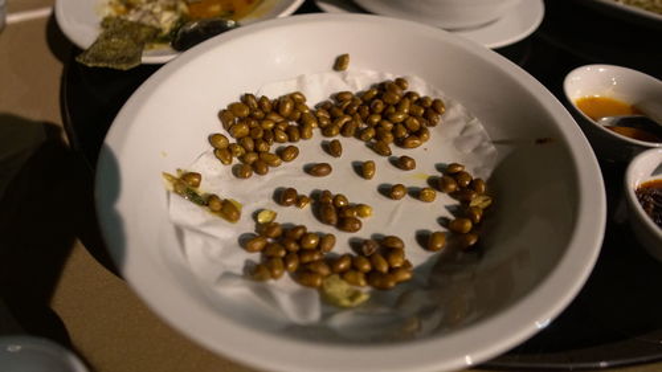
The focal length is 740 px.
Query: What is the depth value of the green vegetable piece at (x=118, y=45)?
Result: 51.1 centimetres
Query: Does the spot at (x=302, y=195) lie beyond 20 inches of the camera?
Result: nope
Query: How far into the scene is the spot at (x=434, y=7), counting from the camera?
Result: 51.3 centimetres
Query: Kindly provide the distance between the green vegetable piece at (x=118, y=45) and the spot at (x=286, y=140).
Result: 14.8 centimetres
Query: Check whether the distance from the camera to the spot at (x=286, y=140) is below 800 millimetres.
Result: yep
